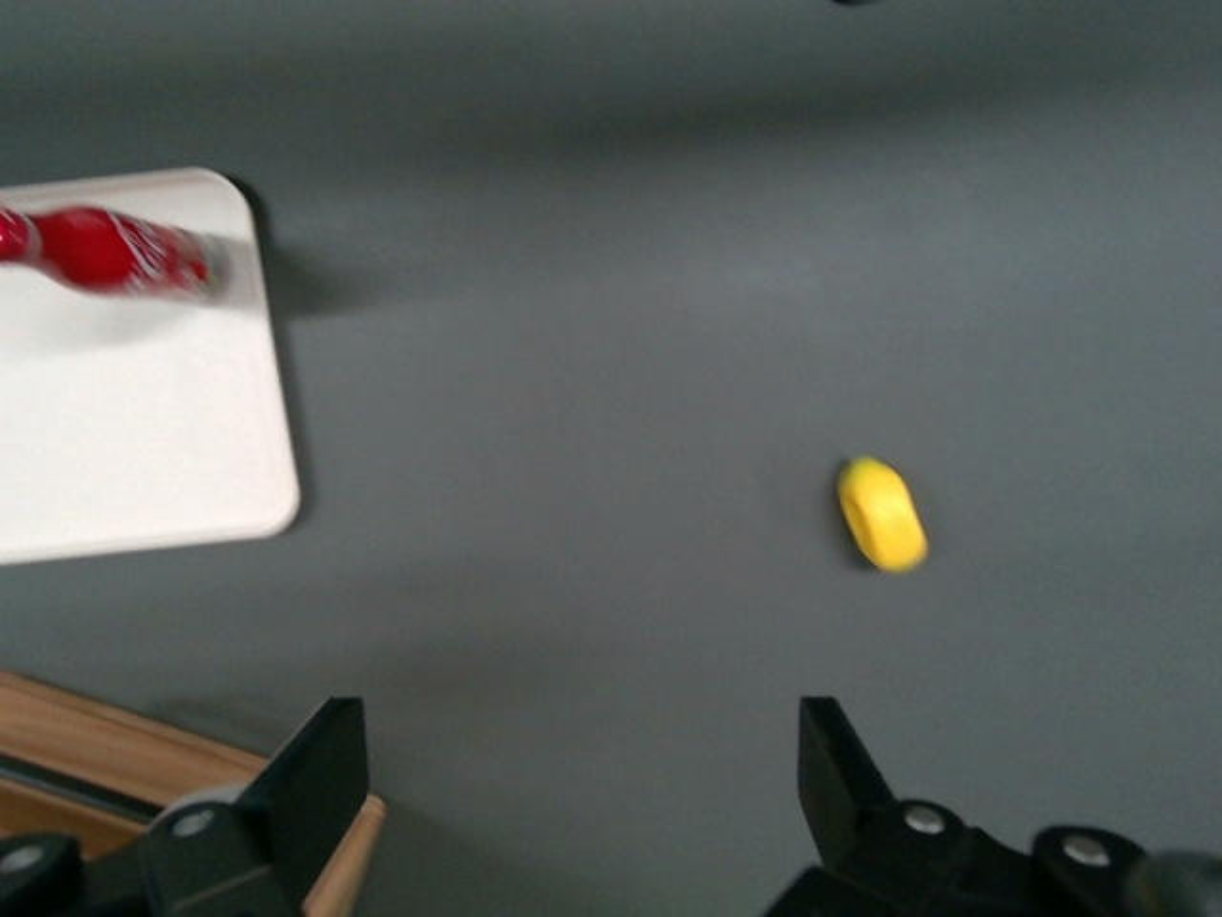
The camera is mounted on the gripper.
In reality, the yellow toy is 4.6 cm wide.
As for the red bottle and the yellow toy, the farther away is the yellow toy.
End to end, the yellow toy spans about 8.8 cm.
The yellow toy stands 5.0 cm high.
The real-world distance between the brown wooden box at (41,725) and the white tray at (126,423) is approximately 22.4 cm.
